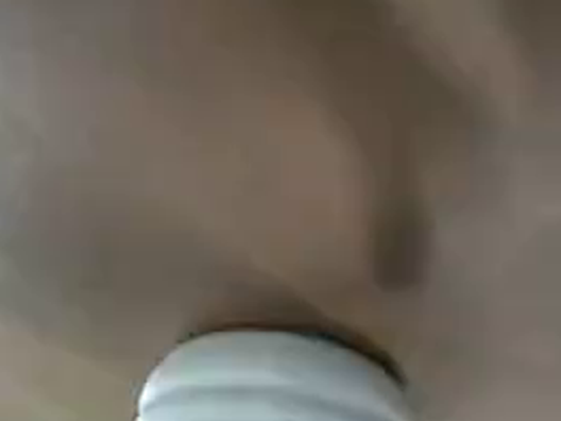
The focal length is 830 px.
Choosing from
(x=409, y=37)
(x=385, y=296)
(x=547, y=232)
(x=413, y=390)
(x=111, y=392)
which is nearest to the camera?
(x=409, y=37)

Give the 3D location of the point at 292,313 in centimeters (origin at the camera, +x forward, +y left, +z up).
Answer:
(17.8, -0.2, -2.2)

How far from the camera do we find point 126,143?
0.14 m

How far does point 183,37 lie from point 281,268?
0.06 metres

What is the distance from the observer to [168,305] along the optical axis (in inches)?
7.21

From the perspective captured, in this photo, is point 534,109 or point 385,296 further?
point 385,296

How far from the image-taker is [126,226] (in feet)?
0.53

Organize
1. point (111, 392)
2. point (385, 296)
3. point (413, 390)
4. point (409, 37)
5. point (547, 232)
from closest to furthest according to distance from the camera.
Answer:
1. point (409, 37)
2. point (547, 232)
3. point (385, 296)
4. point (413, 390)
5. point (111, 392)

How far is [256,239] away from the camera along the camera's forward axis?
15.8 centimetres

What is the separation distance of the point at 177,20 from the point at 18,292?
9.7cm

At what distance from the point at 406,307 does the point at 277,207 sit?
1.57 inches

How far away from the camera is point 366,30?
0.372 ft

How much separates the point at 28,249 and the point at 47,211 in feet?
0.06

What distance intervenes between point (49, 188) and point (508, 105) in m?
0.08

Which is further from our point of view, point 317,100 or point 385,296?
point 385,296

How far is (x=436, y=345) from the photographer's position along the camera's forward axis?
0.18 meters

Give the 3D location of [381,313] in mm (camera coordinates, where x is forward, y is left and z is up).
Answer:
(174, -21, -21)

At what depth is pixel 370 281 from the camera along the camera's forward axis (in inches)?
6.47

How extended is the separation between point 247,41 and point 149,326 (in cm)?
9.5

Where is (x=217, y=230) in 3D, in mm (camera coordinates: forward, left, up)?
(157, 12, -4)

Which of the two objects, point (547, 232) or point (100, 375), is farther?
point (100, 375)

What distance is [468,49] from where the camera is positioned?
0.373 feet

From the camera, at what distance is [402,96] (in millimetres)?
123
